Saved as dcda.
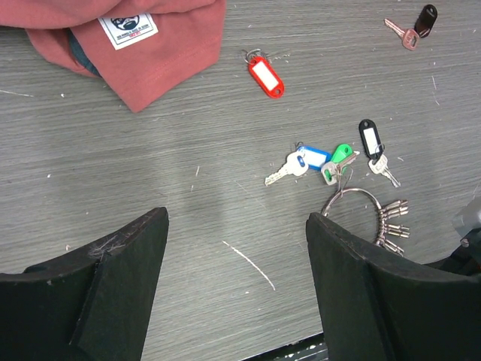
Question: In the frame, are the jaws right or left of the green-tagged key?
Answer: left

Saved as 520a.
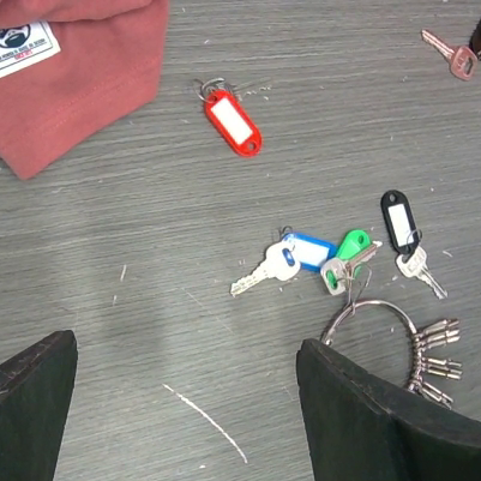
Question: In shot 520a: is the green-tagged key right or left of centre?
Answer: right

